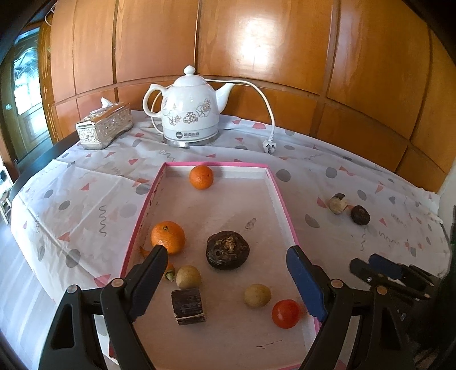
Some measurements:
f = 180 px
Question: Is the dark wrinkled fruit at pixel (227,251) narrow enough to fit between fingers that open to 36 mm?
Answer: No.

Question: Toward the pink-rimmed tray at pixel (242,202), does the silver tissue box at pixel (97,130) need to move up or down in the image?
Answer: down

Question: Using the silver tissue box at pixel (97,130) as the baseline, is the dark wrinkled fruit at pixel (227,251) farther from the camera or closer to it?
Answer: closer

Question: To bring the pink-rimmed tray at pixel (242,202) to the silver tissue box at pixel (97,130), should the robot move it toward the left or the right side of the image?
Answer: left

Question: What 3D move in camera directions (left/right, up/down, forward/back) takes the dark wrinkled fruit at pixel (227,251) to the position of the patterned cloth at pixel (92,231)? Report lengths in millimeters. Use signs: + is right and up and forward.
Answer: [-201, +5, +25]

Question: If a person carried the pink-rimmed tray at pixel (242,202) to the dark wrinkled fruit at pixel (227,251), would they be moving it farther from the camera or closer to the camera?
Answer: closer

